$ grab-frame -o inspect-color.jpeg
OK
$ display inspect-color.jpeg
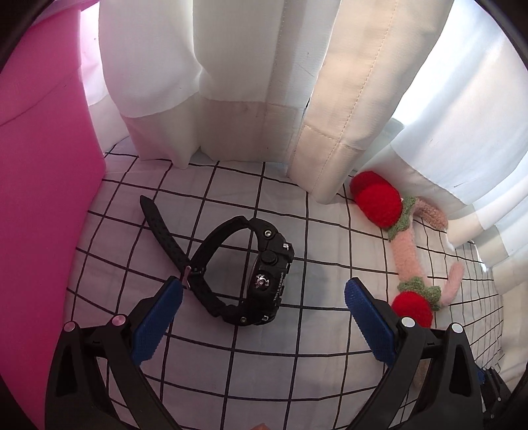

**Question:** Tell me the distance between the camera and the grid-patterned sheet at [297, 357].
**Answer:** ~5.0 inches

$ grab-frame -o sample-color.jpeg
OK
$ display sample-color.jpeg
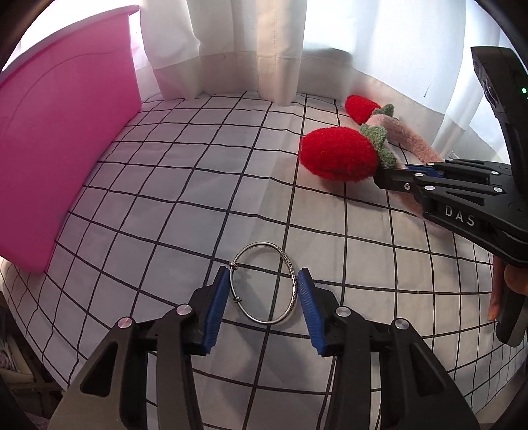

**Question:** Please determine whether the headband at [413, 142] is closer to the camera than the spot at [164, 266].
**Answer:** No

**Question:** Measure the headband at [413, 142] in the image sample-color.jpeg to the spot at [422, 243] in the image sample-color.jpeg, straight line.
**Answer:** ~6.2 inches

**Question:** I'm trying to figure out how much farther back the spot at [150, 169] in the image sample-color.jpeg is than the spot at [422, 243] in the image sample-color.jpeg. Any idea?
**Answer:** ~1.4 inches

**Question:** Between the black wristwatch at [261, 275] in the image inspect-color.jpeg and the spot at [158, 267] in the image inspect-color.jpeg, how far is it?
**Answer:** ~3.5 inches

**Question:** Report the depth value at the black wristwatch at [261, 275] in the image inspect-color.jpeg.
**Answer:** ~4.0 inches

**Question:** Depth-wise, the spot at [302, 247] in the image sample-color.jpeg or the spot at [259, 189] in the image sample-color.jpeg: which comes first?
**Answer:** The spot at [302, 247] in the image sample-color.jpeg

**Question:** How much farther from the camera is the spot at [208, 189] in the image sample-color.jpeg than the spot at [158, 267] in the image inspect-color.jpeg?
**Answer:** 1.1 inches

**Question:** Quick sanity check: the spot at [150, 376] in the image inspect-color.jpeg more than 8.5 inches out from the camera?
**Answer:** No

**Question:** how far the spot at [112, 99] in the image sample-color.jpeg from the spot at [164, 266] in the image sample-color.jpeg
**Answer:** ~9.4 inches

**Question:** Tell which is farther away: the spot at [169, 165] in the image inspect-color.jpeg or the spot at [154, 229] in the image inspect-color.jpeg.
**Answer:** The spot at [169, 165] in the image inspect-color.jpeg

